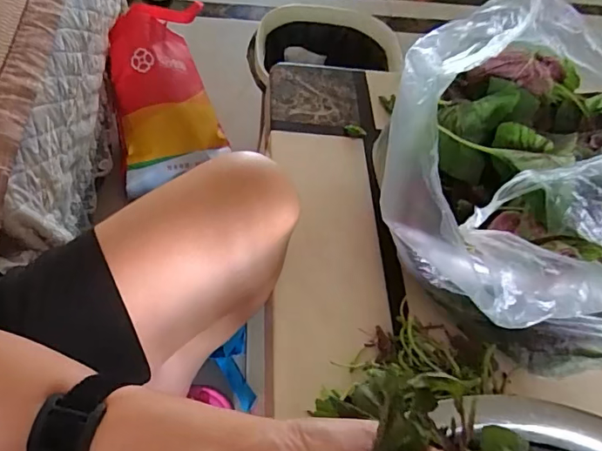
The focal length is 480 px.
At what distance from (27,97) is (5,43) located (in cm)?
10.5

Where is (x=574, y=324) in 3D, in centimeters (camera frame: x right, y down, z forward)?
(23.1, 8.6, 46.4)

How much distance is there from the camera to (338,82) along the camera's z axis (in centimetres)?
72.8

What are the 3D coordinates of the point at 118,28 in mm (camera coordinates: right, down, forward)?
(-395, -421, 979)

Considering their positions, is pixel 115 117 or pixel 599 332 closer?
pixel 599 332

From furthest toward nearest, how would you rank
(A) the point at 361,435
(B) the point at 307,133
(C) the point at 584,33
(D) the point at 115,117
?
(D) the point at 115,117 > (B) the point at 307,133 > (C) the point at 584,33 > (A) the point at 361,435

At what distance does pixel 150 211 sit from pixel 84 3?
555 millimetres

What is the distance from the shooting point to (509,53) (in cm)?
55.8

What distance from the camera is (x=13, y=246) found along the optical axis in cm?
55.2

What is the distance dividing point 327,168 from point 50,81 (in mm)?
404

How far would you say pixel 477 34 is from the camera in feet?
1.623

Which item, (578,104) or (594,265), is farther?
(578,104)

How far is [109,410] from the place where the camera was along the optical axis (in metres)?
0.250

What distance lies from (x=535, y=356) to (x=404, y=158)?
228mm

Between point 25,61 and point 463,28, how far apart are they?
0.539 meters

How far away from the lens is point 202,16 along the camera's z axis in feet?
4.754

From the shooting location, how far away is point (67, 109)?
2.235 ft

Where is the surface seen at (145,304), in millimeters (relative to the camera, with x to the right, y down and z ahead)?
(-140, 70, 412)

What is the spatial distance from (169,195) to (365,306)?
0.231 meters

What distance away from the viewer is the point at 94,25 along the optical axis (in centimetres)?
81.6

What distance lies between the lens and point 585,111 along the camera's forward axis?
553mm

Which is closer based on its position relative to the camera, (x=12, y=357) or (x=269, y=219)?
(x=12, y=357)

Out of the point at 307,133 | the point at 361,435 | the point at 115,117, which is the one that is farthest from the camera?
the point at 115,117
